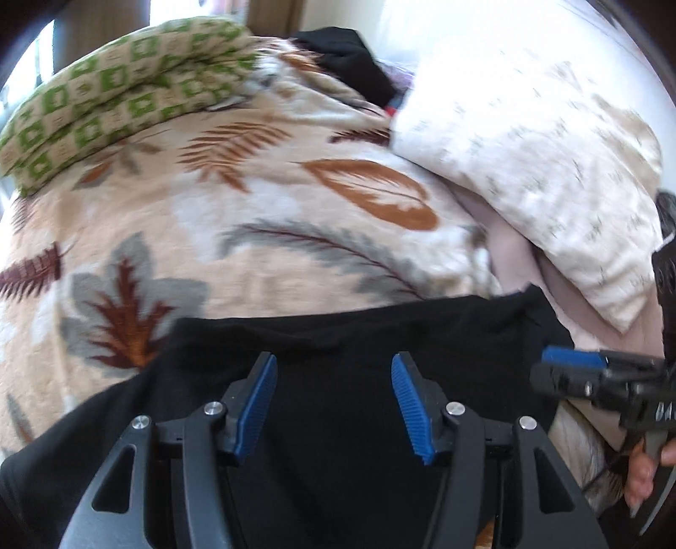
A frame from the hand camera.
Judging by eye, the spot at pixel (391, 299) is 20 cm from the camera.
The spot at pixel (314, 148) has a depth from the camera of 29 cm.
Judging by eye, the spot at pixel (324, 210) is 23 cm from the camera.
Along the camera's viewing axis, the spot at pixel (251, 252) is 19 cm out.
Relative to the camera, the spot at pixel (170, 234) sits at a depth of 19 cm.
The spot at pixel (527, 212) lies at roughly 20 cm from the camera.
A straight line from the spot at pixel (527, 212) to the spot at pixel (251, 252) would be 26 cm long.
